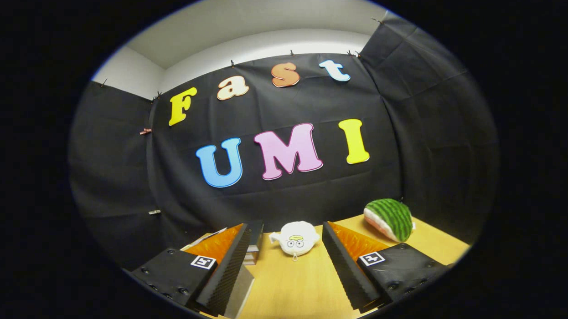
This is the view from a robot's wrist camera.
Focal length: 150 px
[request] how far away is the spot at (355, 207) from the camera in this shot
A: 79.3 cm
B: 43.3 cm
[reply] A
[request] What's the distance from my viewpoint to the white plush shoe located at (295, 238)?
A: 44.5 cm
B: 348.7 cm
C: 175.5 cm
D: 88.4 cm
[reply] A
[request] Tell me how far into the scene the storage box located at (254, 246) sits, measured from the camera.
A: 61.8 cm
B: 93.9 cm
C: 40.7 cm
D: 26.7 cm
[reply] C
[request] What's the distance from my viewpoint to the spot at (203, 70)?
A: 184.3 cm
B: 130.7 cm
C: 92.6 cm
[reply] C
